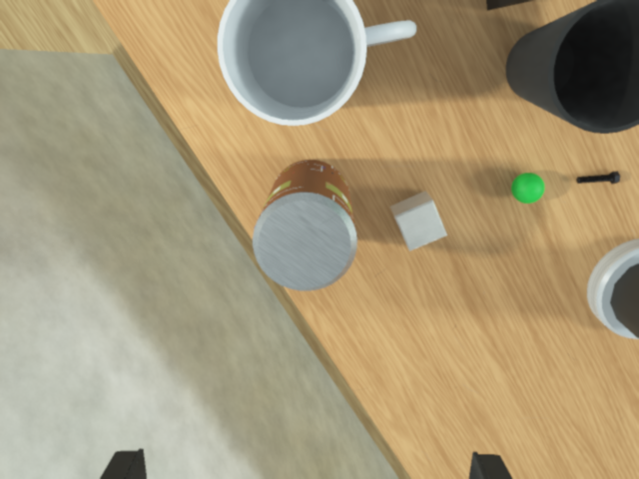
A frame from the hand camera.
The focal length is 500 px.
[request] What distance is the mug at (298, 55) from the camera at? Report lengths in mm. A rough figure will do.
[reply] 389 mm
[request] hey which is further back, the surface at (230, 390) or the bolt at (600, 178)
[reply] the surface at (230, 390)
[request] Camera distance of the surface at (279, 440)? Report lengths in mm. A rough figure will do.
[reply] 842 mm
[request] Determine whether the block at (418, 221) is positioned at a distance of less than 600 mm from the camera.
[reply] yep
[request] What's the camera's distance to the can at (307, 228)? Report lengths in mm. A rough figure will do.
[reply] 311 mm
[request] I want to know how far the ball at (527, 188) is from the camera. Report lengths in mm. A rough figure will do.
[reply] 400 mm
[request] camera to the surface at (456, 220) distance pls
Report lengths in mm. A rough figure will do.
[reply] 435 mm
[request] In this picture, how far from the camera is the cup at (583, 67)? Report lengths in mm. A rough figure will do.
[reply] 376 mm
